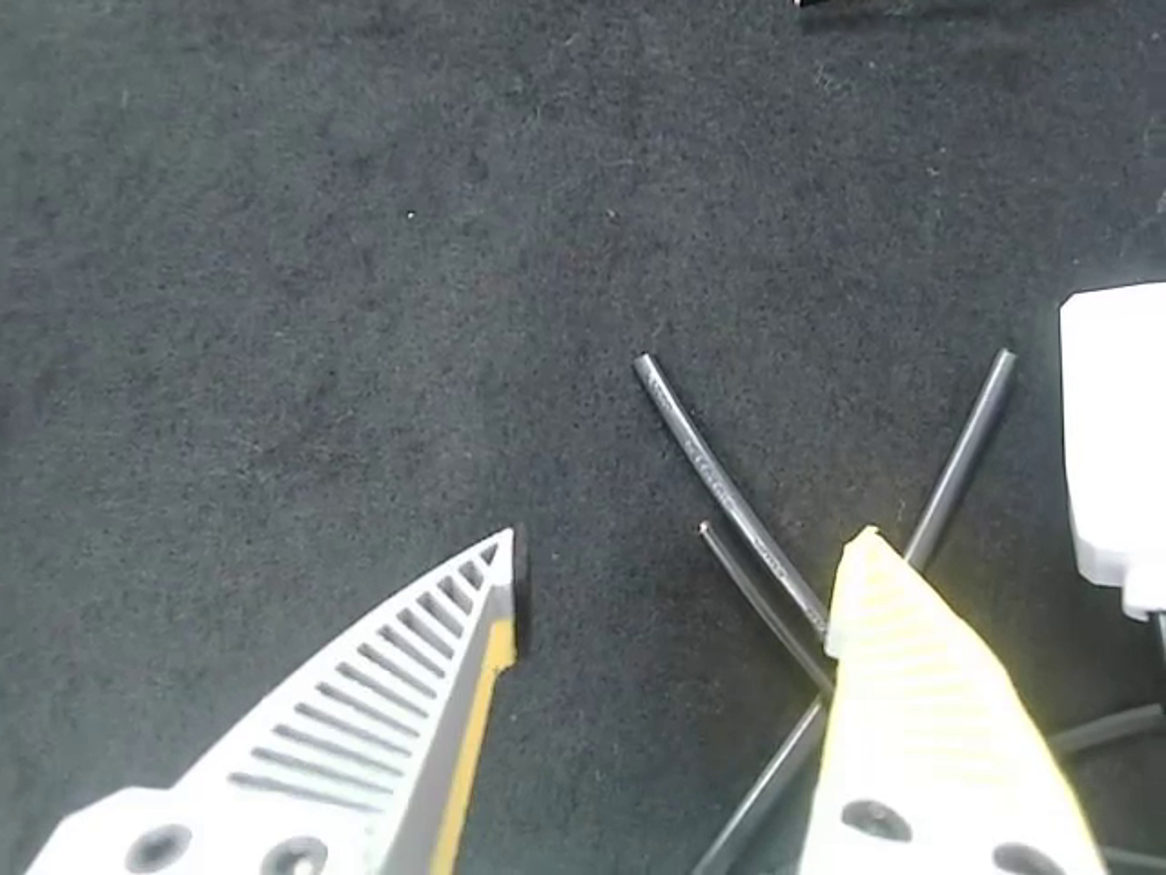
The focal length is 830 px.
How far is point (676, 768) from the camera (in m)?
0.157
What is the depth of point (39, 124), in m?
0.197
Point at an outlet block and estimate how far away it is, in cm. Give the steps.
Location: (1115, 440)
Opposite edges: (1113, 290), (1113, 586)
Apparent size = 586 - 290 = 296 px
Physical size ≈ 5.4 cm
Depth = focal length * physical size / apparent size = 830 * 5.4 / 296 = 15.1 cm
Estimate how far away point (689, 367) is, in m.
0.175
